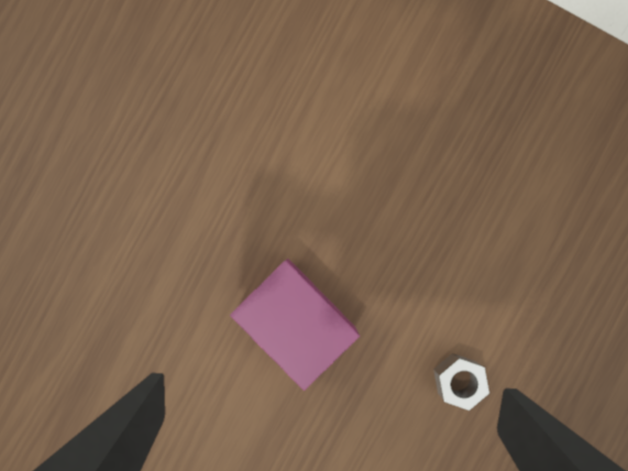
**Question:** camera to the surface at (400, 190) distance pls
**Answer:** I'd estimate 165 mm.

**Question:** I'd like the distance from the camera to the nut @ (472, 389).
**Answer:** The camera is 159 mm from the nut @ (472, 389).

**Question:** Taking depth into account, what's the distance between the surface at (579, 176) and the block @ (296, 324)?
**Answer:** ~118 mm

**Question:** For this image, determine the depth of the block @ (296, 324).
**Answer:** The camera is 148 mm from the block @ (296, 324).

